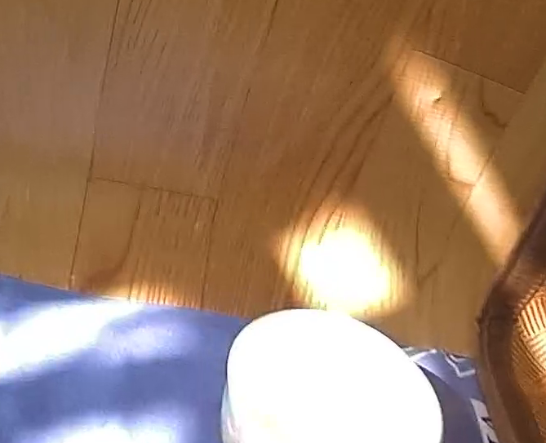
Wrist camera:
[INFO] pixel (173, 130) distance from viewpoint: 16 inches
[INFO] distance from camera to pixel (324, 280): 17 inches
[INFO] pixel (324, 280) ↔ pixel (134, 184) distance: 6 inches
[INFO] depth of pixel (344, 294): 17 inches
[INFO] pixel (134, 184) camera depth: 16 inches
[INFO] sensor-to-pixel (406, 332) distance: 18 inches
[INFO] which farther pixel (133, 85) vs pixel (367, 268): pixel (367, 268)
